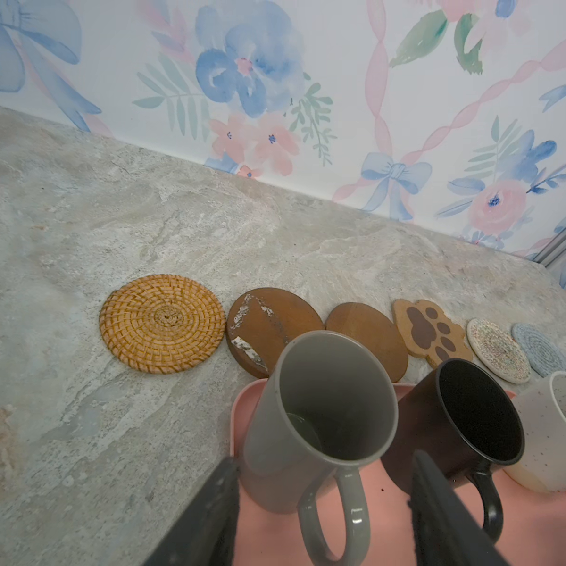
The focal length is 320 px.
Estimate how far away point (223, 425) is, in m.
0.264
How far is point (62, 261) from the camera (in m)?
0.304
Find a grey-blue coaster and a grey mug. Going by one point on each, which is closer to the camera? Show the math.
Grey-blue coaster: pixel (548, 360), depth ≈ 51.1 cm
Grey mug: pixel (331, 378), depth ≈ 24.1 cm
Depths: 24.1 < 51.1
Closer: grey mug
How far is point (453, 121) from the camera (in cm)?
55.6
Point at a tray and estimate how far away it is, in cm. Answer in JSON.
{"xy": [545, 537], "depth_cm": 31.2}
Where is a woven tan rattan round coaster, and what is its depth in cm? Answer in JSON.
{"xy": [162, 317], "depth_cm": 30.0}
